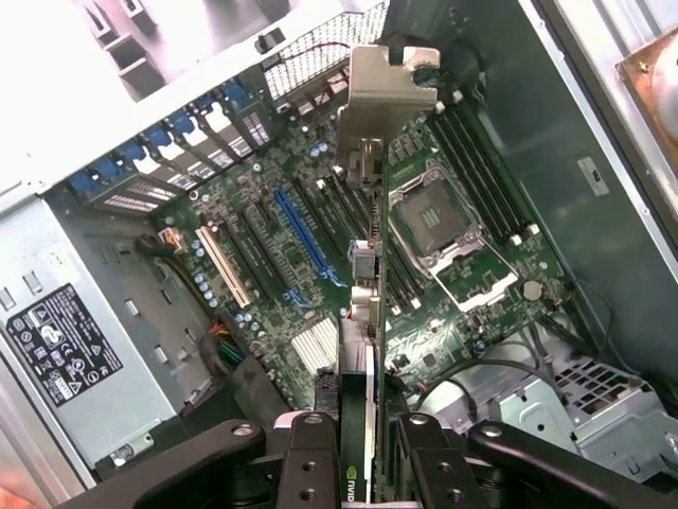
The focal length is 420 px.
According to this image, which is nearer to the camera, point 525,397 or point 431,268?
point 525,397

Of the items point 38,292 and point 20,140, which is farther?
point 20,140

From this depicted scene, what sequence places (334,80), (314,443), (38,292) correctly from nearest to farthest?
(314,443) < (38,292) < (334,80)

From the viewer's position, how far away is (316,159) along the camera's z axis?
40.9 centimetres

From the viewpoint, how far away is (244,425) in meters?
0.099

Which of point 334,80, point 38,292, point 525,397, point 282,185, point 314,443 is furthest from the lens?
point 282,185

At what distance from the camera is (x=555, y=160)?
13.12 inches

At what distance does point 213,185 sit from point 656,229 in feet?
1.187

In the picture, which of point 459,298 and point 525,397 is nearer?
point 525,397

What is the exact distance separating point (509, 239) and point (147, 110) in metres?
0.328

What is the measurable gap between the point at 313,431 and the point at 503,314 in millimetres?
361

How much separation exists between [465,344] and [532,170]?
177mm

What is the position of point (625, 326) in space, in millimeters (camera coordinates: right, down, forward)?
(258, 60, 370)

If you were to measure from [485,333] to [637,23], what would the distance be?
0.366 metres

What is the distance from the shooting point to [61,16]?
1.377 ft

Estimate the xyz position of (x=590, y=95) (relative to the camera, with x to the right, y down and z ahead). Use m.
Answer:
(0.162, -0.105, 0.264)

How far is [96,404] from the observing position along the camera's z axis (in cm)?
26.4

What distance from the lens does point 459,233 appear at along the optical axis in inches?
16.15

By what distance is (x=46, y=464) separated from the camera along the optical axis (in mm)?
433

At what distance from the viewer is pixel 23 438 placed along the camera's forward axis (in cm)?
43.2

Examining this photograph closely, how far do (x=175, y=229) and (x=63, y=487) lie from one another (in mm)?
300

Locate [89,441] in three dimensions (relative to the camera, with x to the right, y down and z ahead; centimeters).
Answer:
(-15.9, 11.7, 26.4)

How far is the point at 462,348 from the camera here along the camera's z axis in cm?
41.6
